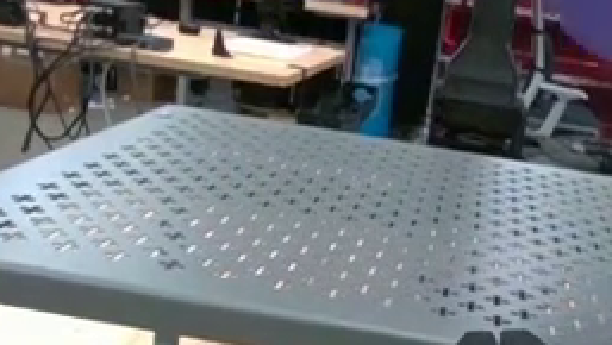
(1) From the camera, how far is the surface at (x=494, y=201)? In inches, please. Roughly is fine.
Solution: approximately 13 in
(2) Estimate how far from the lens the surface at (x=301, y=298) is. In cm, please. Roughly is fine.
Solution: approximately 22 cm
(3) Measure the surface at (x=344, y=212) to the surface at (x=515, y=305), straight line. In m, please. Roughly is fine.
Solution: approximately 0.09 m
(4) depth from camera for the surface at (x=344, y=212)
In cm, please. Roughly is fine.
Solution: approximately 30 cm
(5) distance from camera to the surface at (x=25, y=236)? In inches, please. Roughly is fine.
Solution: approximately 10 in
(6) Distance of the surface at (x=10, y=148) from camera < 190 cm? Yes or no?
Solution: no
